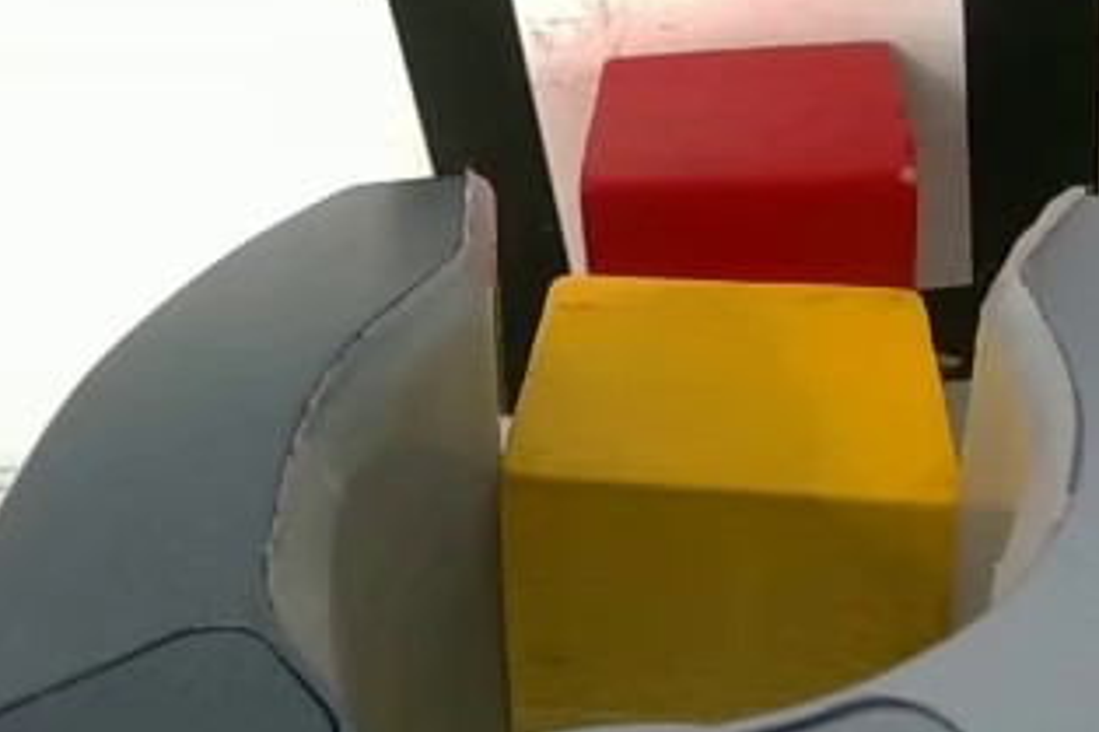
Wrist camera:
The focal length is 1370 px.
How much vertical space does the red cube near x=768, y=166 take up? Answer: 1.6in
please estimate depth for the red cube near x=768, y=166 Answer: 6.5in
